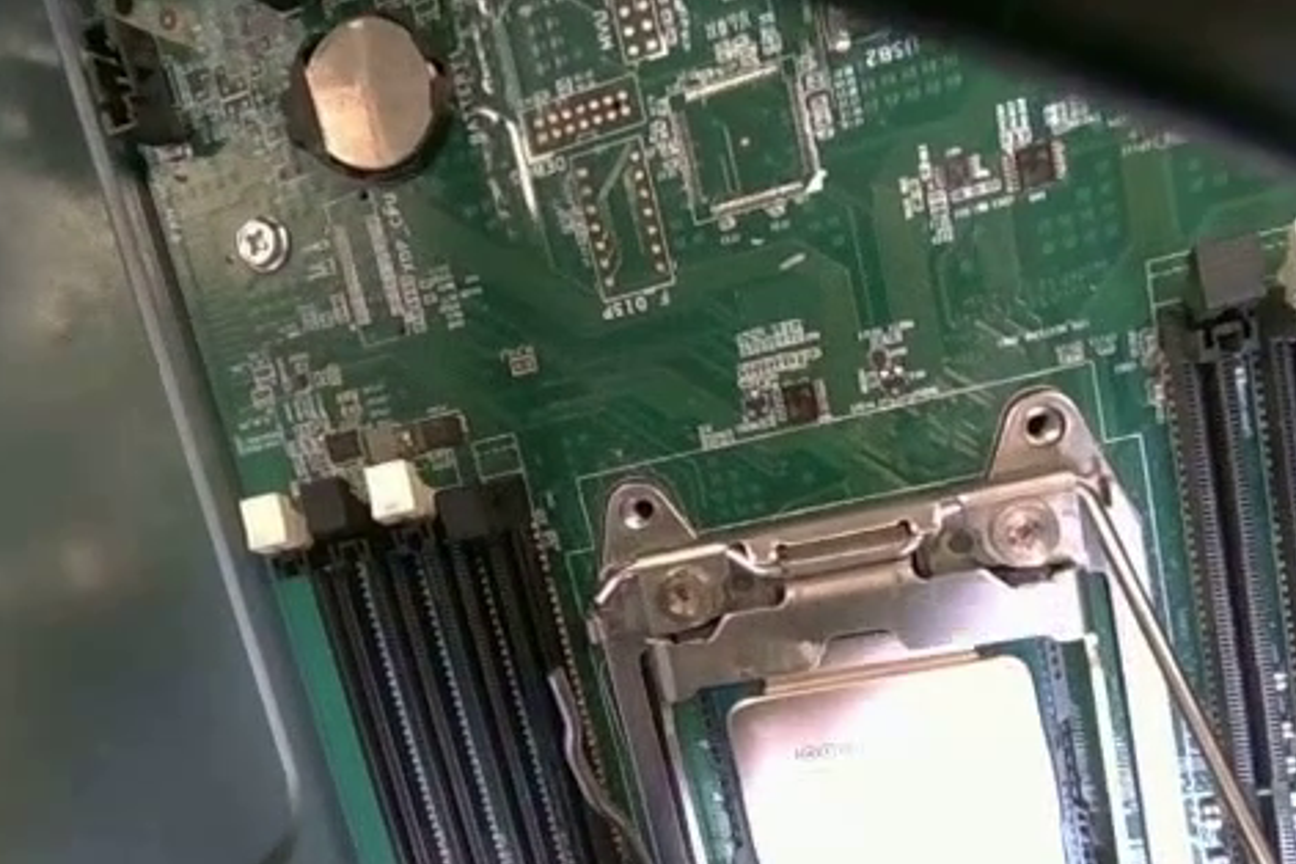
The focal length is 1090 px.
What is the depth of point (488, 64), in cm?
15.0
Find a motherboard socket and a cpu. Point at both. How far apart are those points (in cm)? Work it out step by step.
Motherboard socket: at (887, 747), depth ≈ 15.2 cm
Cpu: at (920, 799), depth ≈ 15.3 cm
Gap in the image plane ≈ 0.9 cm
Depth gap = 15.3 - 15.2 = 0.1 cm
Total distance = sqrt(gap in the image plane^2 + depth gap^2) = sqrt(0.9^2 + 0.1^2) = 0.9 cm
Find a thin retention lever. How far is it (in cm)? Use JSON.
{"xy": [1250, 826], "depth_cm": 13.2}
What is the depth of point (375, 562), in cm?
16.4
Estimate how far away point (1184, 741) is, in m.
0.15
